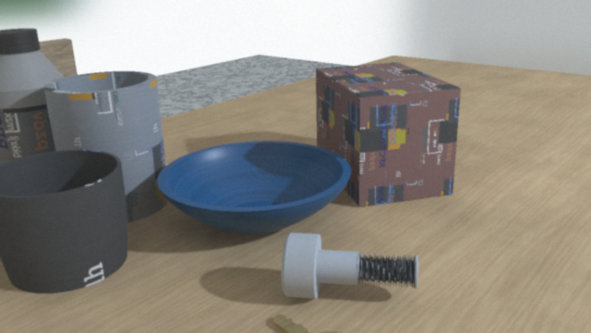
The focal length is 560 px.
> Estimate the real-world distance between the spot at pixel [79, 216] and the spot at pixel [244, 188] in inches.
5.0 inches
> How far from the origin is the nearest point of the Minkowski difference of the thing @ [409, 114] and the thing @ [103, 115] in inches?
4.6 inches
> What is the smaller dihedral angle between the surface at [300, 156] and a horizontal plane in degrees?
54 deg
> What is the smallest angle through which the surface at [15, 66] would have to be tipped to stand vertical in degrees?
33 deg
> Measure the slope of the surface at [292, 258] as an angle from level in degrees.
49 deg
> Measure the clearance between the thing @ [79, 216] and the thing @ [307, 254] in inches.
3.6 inches
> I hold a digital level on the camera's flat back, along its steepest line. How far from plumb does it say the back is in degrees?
21 deg
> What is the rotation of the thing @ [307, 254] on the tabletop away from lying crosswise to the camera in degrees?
9 deg
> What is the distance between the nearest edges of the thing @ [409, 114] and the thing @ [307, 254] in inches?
3.4 inches
